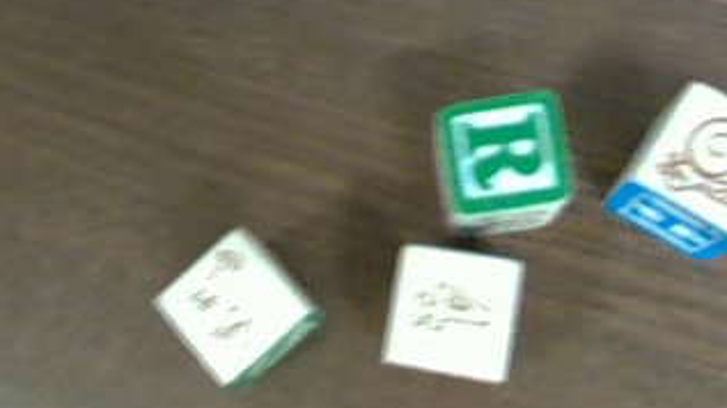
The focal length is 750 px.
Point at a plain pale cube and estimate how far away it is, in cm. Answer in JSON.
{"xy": [457, 315], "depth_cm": 18.5}
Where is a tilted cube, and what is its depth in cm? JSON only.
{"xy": [239, 306], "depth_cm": 19.5}
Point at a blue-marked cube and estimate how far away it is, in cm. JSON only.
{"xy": [707, 166], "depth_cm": 18.1}
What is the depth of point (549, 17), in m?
0.228
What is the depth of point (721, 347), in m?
0.201
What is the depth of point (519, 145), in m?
0.191
